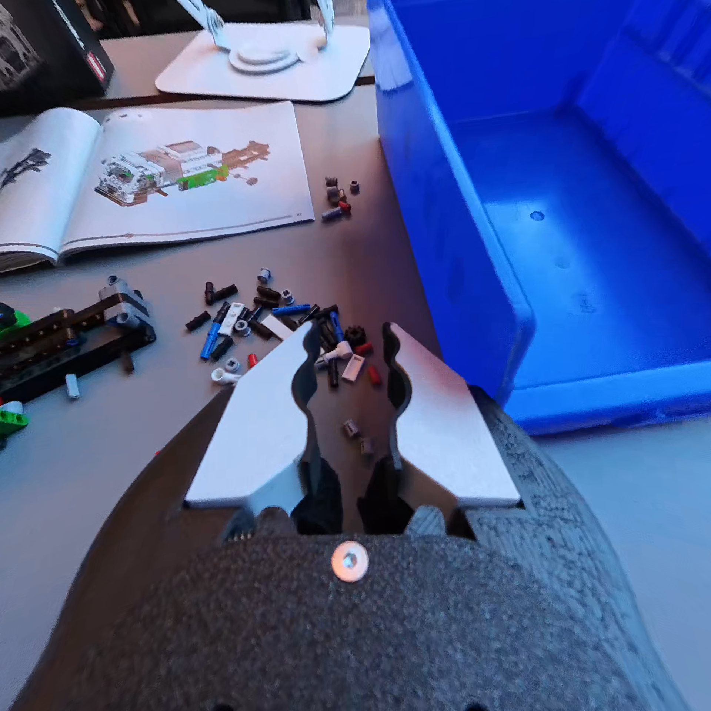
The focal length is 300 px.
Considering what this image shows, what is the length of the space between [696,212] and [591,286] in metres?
0.091

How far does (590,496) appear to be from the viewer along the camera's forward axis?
5.54 inches

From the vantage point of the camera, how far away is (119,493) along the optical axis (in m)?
0.153

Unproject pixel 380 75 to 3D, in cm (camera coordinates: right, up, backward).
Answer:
(1.7, 18.9, -20.1)

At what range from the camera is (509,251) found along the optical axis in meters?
0.205

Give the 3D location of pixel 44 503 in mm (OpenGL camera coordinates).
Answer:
(-159, -76, -153)

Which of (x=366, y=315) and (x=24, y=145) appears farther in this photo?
(x=24, y=145)

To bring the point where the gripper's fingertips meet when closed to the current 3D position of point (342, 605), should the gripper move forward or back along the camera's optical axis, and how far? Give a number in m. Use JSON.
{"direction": "back", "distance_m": 0.108}

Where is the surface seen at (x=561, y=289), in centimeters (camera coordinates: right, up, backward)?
(13.1, 4.2, -19.0)

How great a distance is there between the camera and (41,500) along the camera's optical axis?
15.3 centimetres

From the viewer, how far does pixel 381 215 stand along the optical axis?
0.230 m

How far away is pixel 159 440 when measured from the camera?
0.536ft

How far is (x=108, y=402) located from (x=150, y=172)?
7.92 inches

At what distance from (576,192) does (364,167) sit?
0.546 feet

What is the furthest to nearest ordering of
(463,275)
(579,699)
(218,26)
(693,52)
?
(218,26) → (693,52) → (463,275) → (579,699)

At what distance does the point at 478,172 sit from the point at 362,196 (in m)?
0.096

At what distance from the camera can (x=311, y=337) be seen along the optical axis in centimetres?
12.1

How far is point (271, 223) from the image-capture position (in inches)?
9.05

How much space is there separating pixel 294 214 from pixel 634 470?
262 millimetres

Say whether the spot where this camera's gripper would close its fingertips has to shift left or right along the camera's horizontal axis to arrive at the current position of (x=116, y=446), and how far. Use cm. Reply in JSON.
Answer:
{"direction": "left", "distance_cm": 13.0}

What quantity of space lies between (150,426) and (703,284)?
342mm

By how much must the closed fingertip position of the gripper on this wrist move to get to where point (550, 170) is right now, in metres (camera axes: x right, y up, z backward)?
(0.156, 0.132, -0.085)

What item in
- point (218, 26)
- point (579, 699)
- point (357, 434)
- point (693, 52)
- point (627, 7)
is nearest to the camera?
point (579, 699)

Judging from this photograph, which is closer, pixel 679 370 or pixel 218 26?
pixel 679 370

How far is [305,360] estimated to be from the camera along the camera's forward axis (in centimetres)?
10.5

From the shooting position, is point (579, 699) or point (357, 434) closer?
point (579, 699)

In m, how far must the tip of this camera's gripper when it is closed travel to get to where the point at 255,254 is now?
0.115
